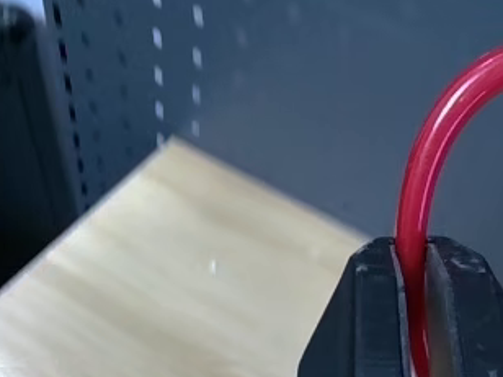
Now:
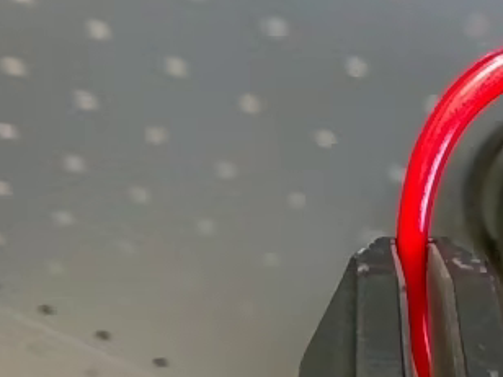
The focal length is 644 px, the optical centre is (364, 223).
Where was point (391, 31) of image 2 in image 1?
out of view
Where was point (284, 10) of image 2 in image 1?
out of view
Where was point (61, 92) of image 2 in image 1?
out of view
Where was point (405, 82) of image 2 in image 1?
out of view
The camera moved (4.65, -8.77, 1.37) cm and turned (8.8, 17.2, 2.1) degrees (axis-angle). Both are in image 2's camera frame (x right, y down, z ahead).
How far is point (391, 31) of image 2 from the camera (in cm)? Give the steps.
Match in image 1: out of view, so can't triangulate
Depth ≈ 16.7 cm
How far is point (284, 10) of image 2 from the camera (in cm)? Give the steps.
Match in image 1: out of view, so can't triangulate
Depth ≈ 16.9 cm
